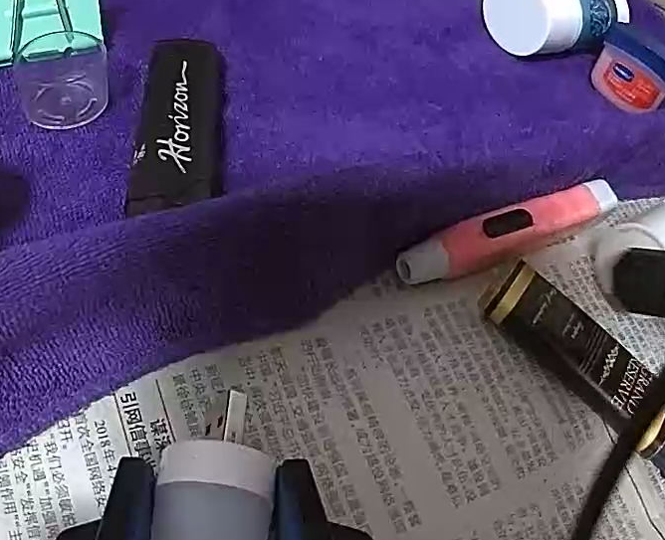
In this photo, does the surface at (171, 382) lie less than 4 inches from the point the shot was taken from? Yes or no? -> no
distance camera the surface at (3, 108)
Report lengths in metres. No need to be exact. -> 0.16 metres
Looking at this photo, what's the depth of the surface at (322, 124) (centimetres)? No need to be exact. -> 19 centimetres
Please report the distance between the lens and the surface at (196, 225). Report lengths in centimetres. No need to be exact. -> 11 centimetres
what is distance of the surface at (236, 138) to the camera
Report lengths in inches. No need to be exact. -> 7 inches
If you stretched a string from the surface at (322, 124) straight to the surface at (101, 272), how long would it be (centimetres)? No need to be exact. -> 10 centimetres
